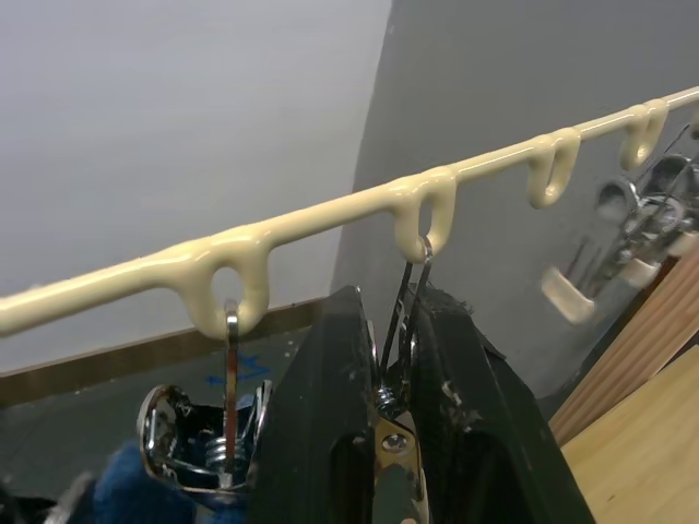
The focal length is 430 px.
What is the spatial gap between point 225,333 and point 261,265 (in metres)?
0.016

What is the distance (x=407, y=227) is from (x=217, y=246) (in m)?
0.039

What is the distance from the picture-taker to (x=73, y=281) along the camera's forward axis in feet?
0.233

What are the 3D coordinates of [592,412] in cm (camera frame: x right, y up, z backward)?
(26.2, -16.3, -45.9)

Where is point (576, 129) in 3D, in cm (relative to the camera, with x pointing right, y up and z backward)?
(5.9, 3.4, -11.1)

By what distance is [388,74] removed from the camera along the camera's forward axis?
0.854 m

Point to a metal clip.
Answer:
(401, 329)

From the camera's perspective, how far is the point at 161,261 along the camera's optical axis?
0.078m

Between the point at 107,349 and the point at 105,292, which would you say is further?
the point at 107,349

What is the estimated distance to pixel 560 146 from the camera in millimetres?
109

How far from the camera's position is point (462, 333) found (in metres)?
0.076

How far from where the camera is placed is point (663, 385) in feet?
1.322

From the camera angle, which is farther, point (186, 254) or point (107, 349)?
point (107, 349)

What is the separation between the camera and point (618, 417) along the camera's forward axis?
14.31 inches

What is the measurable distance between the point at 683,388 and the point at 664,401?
0.037m

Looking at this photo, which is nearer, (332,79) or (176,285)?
(176,285)

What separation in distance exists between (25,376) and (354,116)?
81.4 cm

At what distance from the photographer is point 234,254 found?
81 millimetres
